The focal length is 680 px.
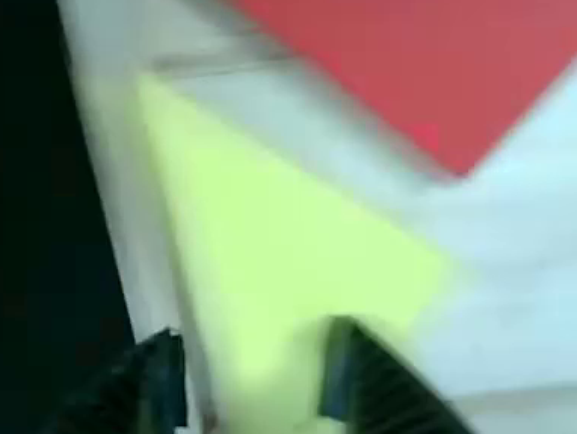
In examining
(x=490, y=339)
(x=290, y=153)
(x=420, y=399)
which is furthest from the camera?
(x=490, y=339)

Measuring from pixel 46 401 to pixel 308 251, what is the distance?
70 millimetres

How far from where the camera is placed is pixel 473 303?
14.5cm

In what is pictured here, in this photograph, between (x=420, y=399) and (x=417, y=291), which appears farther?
(x=417, y=291)

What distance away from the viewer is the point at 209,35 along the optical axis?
0.393ft

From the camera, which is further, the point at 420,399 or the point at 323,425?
the point at 323,425

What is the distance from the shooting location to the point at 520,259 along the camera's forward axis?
0.142m

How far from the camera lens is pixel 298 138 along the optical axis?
0.128 metres

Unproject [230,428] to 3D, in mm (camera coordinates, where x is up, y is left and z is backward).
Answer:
(-48, 13, -153)

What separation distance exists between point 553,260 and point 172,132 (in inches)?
3.17

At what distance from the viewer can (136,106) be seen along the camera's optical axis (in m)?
0.122

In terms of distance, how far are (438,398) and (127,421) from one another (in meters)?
0.049

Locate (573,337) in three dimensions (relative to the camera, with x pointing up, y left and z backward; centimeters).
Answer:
(-2.6, -6.1, -15.0)

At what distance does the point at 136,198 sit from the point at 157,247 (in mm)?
10

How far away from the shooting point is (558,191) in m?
0.136

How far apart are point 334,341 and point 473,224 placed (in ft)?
0.118

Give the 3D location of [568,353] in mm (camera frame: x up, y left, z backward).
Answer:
(-30, -61, -151)

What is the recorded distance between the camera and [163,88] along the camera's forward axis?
0.400ft

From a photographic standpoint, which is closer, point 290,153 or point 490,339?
point 290,153

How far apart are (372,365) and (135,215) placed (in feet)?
0.171

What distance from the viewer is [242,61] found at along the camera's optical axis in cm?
12.2

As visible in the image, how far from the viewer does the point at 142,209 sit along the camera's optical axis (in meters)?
0.130

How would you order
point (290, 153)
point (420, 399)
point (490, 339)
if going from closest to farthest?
1. point (420, 399)
2. point (290, 153)
3. point (490, 339)
